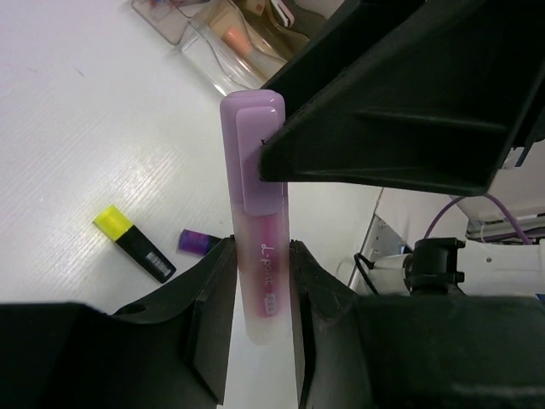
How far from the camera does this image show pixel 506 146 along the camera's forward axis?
10.6 centimetres

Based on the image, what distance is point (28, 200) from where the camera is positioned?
0.336 metres

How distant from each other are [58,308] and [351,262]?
56.1 cm

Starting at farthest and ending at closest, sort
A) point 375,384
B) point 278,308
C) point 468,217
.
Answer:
point 468,217
point 278,308
point 375,384

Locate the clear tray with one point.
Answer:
(209,64)

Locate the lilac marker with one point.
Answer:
(253, 170)

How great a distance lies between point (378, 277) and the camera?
543mm

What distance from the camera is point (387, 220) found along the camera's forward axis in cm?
63.9

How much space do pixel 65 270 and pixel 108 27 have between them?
0.998ft

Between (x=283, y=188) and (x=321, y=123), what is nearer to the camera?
(x=321, y=123)

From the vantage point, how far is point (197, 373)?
0.243 feet

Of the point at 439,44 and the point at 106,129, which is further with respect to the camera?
the point at 106,129

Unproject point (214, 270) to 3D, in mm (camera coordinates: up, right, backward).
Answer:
(-20, -19, -103)

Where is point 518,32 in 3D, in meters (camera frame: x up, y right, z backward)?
(0.050, 0.071, -0.097)

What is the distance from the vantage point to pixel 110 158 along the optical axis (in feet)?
1.276

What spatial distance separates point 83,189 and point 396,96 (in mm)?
363

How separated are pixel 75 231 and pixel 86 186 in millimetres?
51

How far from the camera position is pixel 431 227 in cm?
68.2

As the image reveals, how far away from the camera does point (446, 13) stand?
90 millimetres
